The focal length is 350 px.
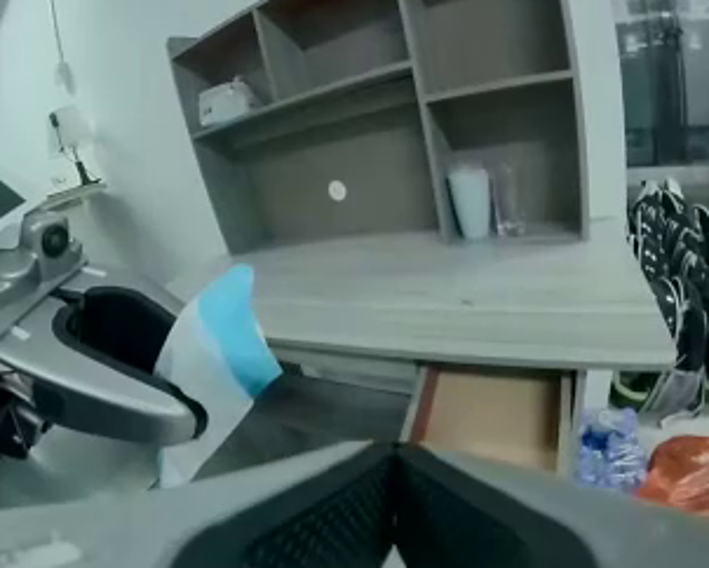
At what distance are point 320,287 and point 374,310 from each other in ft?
0.537

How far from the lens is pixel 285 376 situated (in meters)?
1.109

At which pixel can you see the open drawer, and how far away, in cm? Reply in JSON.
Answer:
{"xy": [496, 416], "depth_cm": 43.1}

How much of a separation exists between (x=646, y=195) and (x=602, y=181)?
1.553m

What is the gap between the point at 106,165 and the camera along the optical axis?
1.356 metres

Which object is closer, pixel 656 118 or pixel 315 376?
pixel 315 376

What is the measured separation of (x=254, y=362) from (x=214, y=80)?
994 mm

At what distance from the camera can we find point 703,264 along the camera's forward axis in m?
0.960

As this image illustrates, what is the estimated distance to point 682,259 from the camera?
104.5cm

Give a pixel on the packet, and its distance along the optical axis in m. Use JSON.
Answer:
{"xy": [214, 339], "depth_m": 0.148}

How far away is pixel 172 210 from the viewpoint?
1.238 m

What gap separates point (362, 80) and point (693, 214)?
1.662 m

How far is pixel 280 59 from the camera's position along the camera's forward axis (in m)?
0.685

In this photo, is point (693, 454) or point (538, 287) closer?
point (538, 287)

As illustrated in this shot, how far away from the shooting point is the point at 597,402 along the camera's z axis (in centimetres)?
77.7

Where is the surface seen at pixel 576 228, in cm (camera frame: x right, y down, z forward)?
(41.3, -10.1, 58.2)

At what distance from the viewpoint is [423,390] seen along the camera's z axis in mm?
460

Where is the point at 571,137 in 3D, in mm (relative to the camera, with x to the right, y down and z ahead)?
(402, -275, 558)

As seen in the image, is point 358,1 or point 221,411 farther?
point 358,1
